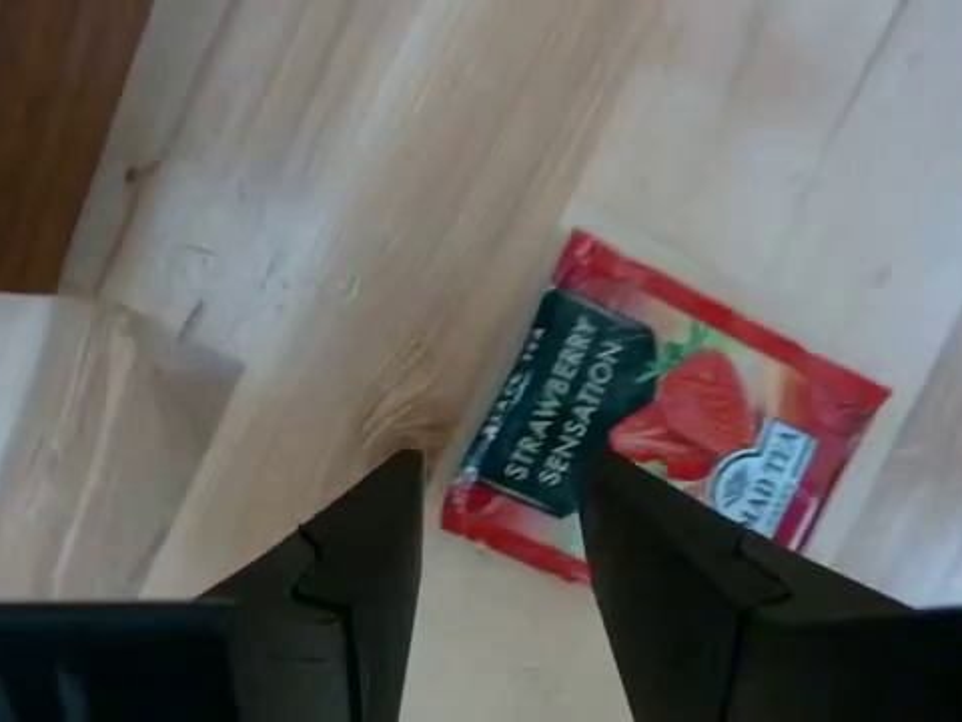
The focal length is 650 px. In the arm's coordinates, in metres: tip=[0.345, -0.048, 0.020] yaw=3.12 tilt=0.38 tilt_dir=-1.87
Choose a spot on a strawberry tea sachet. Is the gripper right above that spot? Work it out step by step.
Strawberry tea sachet: at (650, 374)
Where the gripper would land: (486, 463)
Offset right in the picture ≈ 0.033 m
Offset up in the picture ≈ 0.018 m
Picture right, in the arm's axes = (cos(yaw), sin(yaw)) = (cos(3.12), sin(3.12)) = (-1.000, 0.022)
Picture up, in the arm's axes = (-sin(yaw), cos(yaw)) = (-0.022, -1.000)
Move = offset right * picture right + offset up * picture up = 0.033 * (-1.000, 0.022) + 0.018 * (-0.022, -1.000) = (-0.033, -0.017) m
New position = tip + move = (0.345, -0.048) + (-0.033, -0.017) = (0.312, -0.065) m
Distance to move = sqrt((-0.033)^2 + (-0.017)^2) = 0.037 m
Lined up (within 0.02 m)? 0.037 >= 0.02, so no
